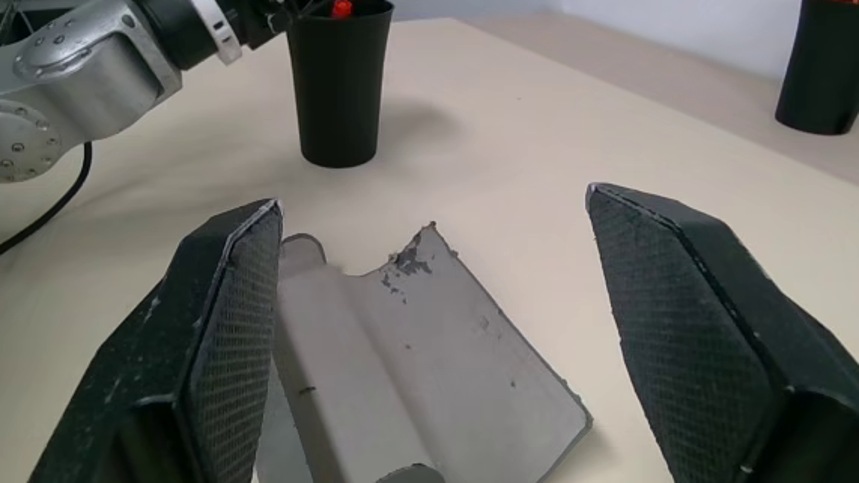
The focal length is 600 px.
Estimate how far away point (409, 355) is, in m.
0.265
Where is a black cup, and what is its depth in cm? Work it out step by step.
Pixel: (351, 100)
Endpoints: (293, 75), (381, 86)
Apparent span = √((381 - 293)² + (86 - 75)²) = 89 px
Actual span ≈ 6.4 cm
Distance from the camera = focal length × actual span / apparent span = 600 × 6.4 / 89 = 43.1 cm
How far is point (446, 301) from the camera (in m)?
0.290
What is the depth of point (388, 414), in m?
0.234
